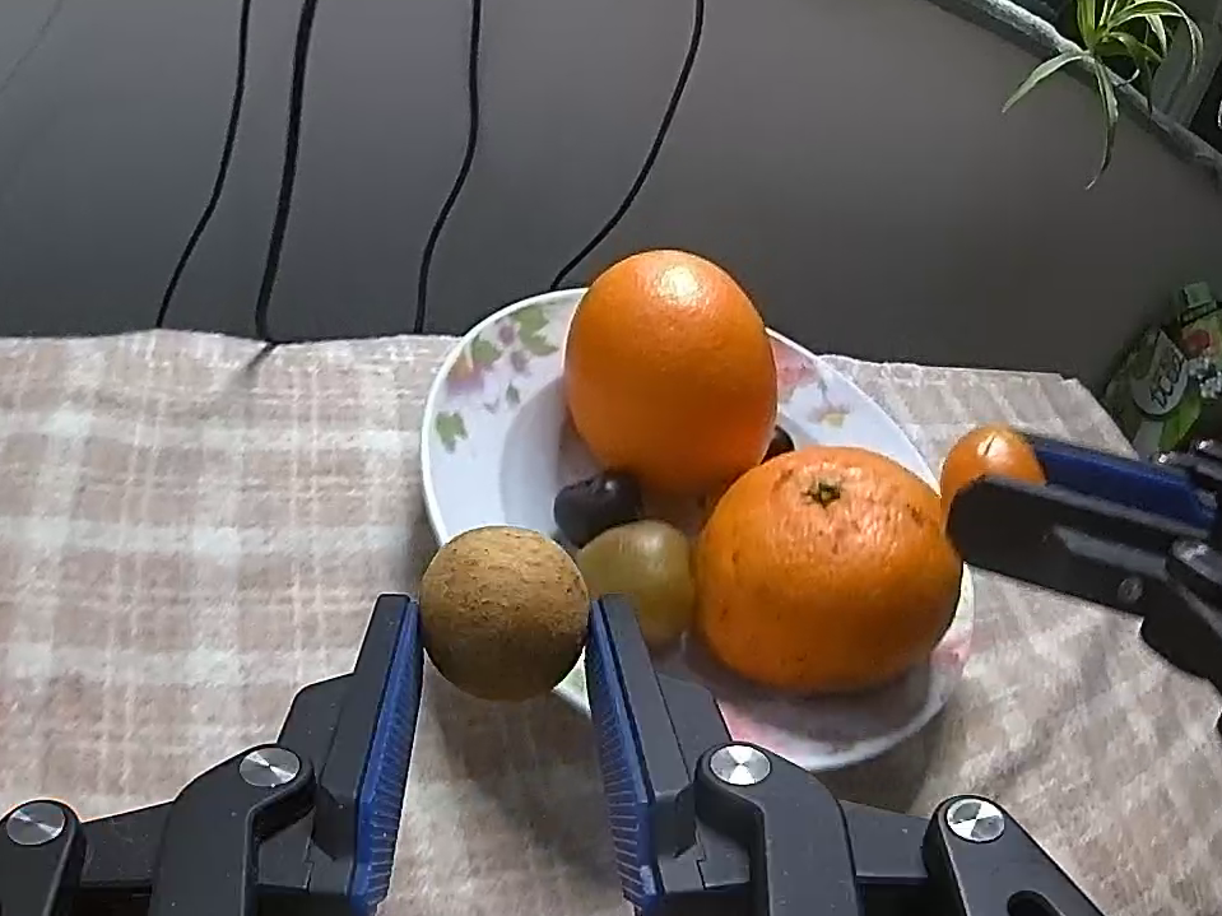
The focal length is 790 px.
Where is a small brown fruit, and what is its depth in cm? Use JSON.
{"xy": [502, 596], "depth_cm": 11.0}
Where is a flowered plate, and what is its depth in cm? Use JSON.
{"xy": [502, 447], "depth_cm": 22.4}
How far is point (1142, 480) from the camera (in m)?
0.126
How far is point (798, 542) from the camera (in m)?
0.172
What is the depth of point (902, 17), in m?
0.361
